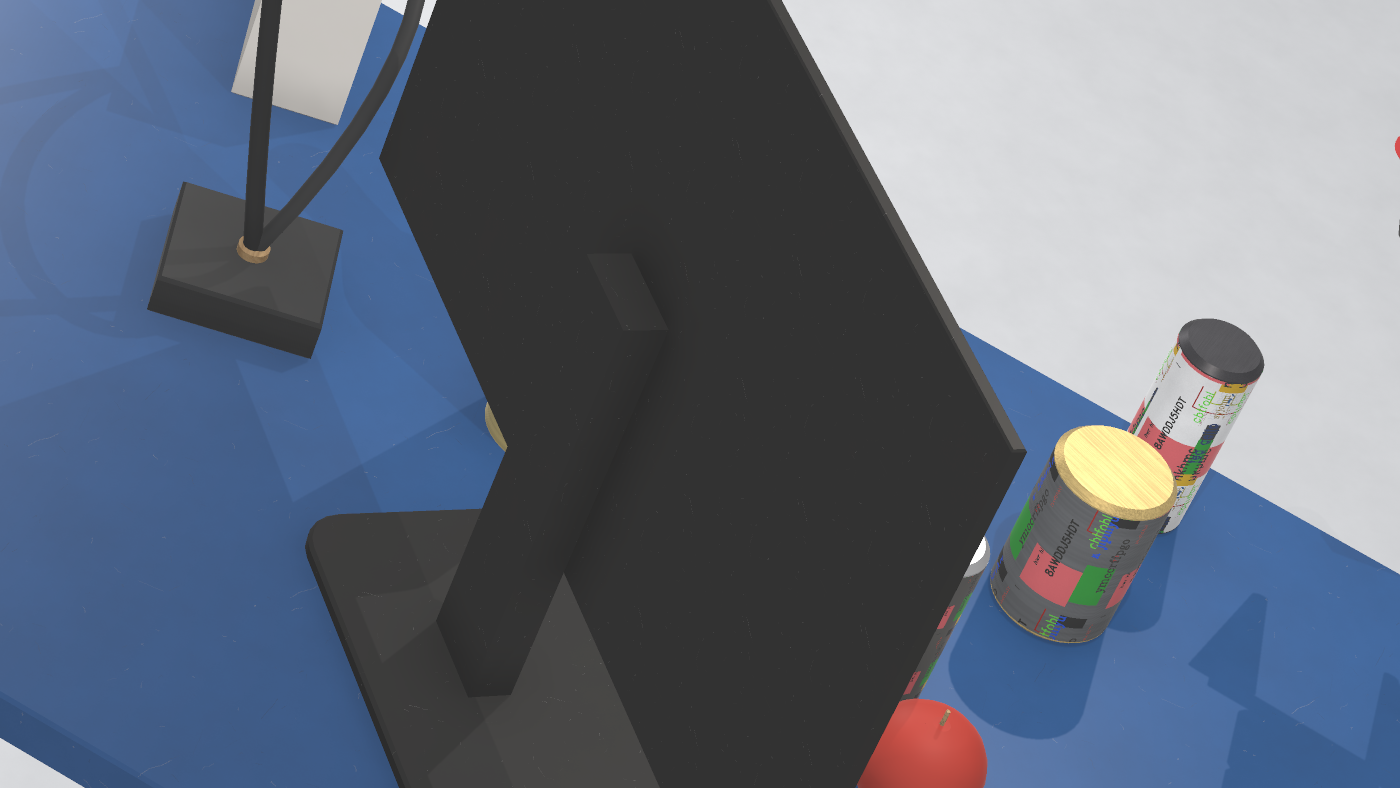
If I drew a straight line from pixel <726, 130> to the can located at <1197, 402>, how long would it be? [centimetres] Roughly 53 cm.
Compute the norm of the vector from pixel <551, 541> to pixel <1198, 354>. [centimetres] Roughly 47 cm.
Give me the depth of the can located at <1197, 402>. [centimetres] Roughly 266 cm.
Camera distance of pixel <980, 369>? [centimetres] Roughly 204 cm.
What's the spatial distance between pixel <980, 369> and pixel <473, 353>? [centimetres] Roughly 52 cm.
